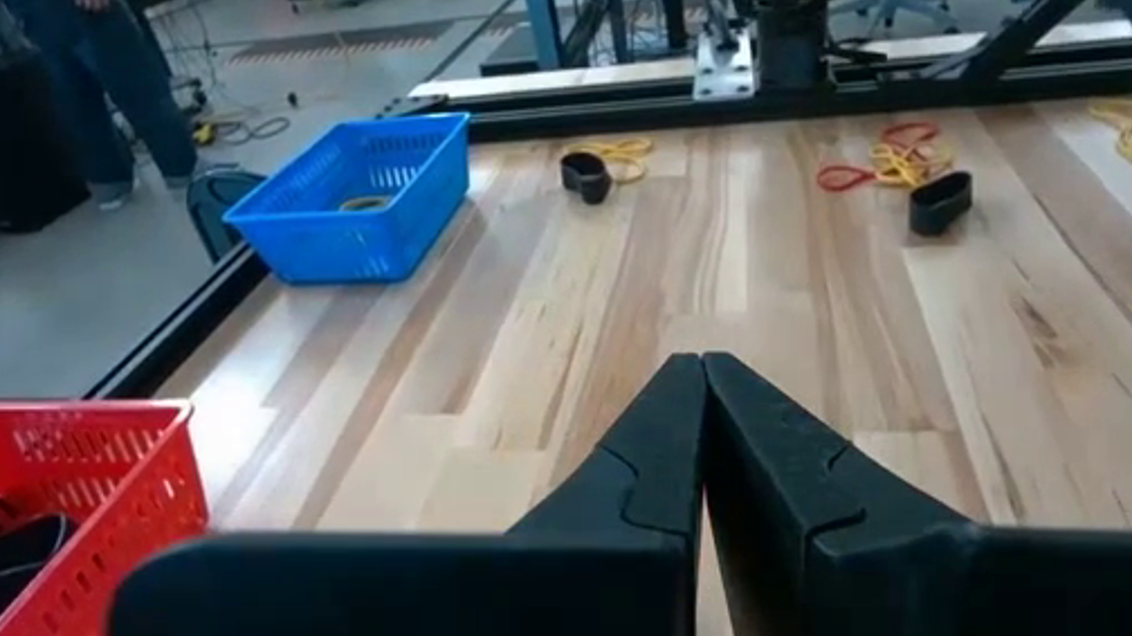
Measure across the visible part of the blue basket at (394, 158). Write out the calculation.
Real size ≈ 15.3 cm
Opposite edges: (225, 213), (464, 193)
Apparent size = sqrt((464 - 225)^2 + (213 - 193)^2) = 240 px
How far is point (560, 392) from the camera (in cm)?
35.2
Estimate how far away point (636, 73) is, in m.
0.705
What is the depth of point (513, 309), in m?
0.417
